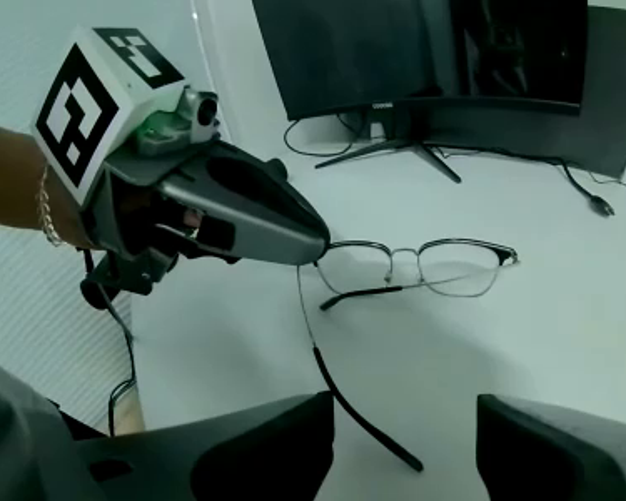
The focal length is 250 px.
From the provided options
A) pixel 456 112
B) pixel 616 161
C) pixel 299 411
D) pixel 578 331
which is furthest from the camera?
pixel 456 112

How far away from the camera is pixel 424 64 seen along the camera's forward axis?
0.314m

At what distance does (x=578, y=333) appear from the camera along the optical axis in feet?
0.322

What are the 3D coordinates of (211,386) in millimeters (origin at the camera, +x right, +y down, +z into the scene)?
(-88, 106, 197)

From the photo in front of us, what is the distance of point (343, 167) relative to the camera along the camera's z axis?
52.1 centimetres

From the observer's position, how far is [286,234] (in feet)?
0.523

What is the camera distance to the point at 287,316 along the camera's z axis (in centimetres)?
22.6

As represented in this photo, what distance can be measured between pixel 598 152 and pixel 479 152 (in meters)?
0.216

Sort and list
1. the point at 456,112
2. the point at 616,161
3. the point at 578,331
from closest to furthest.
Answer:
the point at 578,331, the point at 616,161, the point at 456,112

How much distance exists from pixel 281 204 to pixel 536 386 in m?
0.202

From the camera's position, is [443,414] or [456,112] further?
[456,112]

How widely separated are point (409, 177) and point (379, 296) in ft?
0.853

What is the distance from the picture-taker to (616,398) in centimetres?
5.7

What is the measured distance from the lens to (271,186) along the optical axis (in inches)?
7.53

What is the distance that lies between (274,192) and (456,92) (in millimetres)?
317

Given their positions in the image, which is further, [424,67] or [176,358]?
[424,67]

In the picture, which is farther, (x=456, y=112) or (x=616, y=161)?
(x=456, y=112)

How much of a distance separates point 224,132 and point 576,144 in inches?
35.43

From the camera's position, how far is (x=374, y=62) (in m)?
0.377

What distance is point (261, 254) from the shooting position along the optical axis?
0.538 feet

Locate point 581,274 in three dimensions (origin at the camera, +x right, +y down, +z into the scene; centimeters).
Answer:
(21.3, 1.6, 12.8)

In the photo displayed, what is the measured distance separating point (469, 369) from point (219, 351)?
20.5 cm

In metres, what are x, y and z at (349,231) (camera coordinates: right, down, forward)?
(0.043, -0.023, 0.304)
